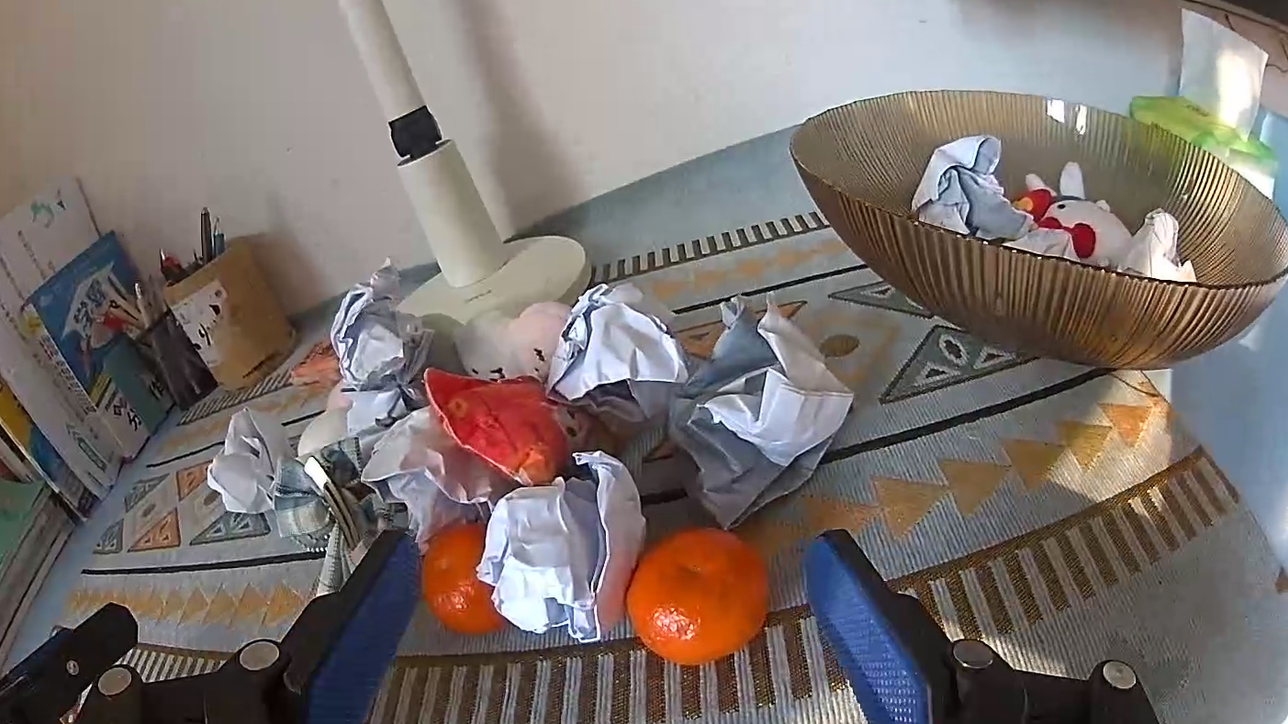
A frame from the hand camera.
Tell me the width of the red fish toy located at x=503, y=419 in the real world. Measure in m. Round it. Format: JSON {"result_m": 0.04}
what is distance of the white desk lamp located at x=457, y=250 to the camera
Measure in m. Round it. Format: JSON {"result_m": 0.38}
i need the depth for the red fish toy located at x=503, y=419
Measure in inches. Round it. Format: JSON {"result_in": 7}
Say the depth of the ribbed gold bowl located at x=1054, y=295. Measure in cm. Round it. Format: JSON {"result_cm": 13}
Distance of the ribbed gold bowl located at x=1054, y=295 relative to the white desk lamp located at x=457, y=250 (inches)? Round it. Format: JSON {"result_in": 14}
